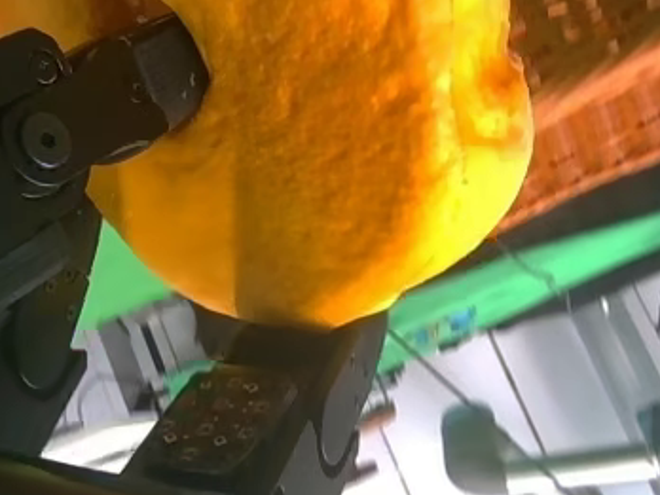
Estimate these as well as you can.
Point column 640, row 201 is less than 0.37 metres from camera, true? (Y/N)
N
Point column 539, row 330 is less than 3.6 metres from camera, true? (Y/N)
Y
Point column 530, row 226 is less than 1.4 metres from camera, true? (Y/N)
Y
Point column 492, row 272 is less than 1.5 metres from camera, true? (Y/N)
Y
